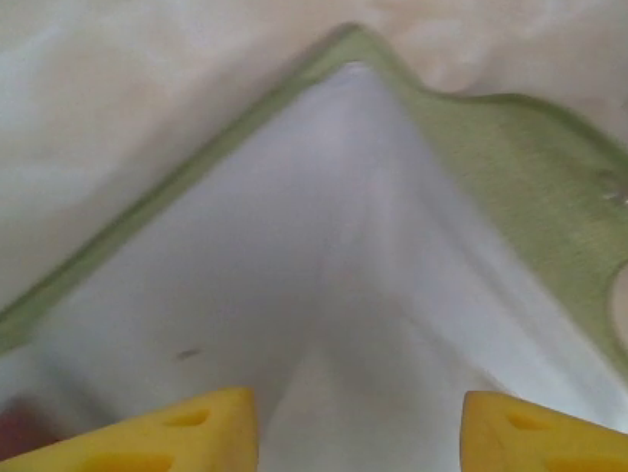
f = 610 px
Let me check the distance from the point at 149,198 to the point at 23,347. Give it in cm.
Roughly 3.3 cm.
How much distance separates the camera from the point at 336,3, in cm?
The depth is 11.9 cm.
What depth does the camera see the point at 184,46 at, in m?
I'd say 0.113 m.
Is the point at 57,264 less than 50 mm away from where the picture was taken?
no
